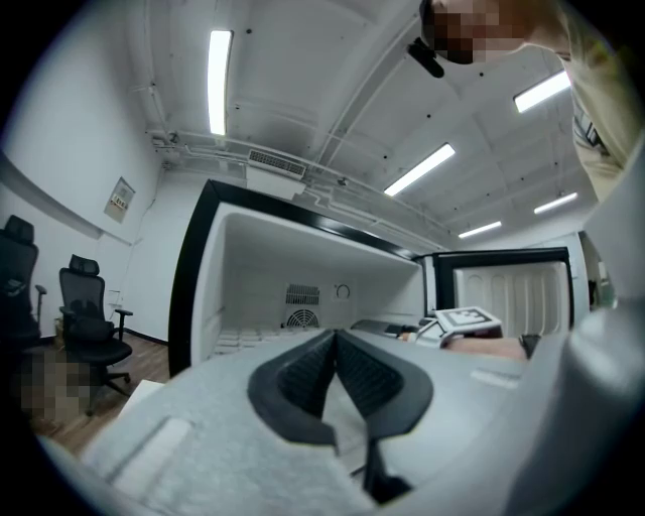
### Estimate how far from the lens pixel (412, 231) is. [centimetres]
I'd estimate 380 cm.

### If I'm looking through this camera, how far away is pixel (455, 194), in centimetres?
295 cm or so.

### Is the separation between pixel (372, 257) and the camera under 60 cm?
yes

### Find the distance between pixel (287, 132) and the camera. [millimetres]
2008 mm.

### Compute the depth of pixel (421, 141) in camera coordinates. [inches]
77 in, roughly.

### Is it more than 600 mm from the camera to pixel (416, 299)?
no

